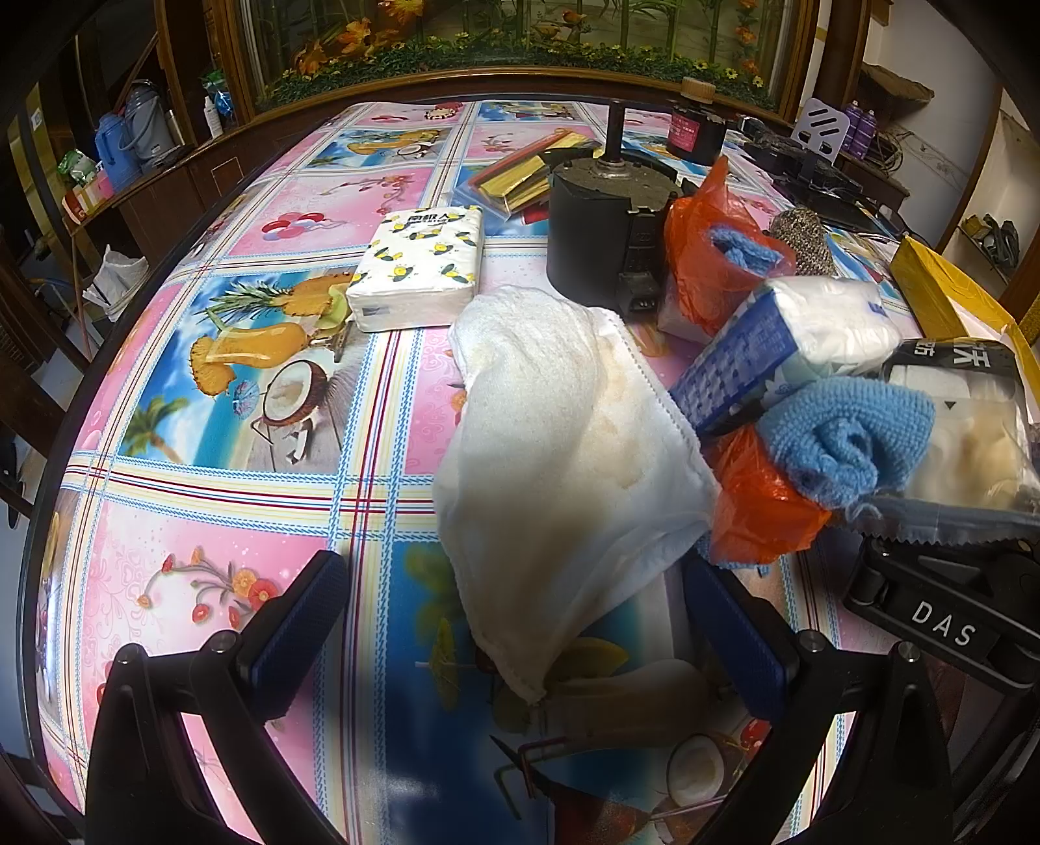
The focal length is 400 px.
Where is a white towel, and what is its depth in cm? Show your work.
Location: (559, 455)
Edge pixels: (440, 543), (667, 392)
Size in pixels = √((667 − 440)² + (543 − 392)²) = 273 px
Physical size ≈ 7.4 cm
Depth = focal length × physical size ÷ size in pixels = 400 × 7.4 ÷ 273 = 10.8 cm
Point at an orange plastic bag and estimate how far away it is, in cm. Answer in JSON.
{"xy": [714, 253], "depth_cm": 10.2}
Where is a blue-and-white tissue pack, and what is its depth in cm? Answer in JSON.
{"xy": [799, 345], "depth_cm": 6.7}
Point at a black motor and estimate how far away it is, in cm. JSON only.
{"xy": [604, 227], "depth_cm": 13.2}
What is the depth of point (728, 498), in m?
0.09
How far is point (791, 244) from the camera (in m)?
0.15
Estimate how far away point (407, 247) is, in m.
0.16
